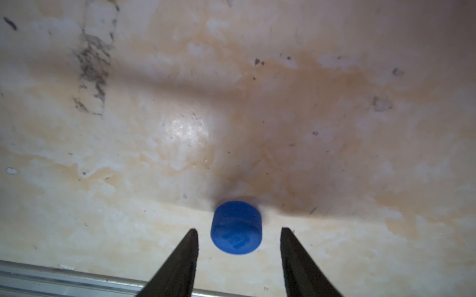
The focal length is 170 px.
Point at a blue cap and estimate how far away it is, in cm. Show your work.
Location: (237, 232)
Edges: (236, 201), (236, 254)
Size in pixels = 254 - 201 = 53 px
Actual size ~ 3.1 cm
Depth = focal length * actual size / size in pixels = 170 * 3.1 / 53 = 9.9 cm
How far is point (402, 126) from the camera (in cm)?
8.0
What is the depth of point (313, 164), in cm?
9.2
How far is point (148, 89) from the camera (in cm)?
8.0
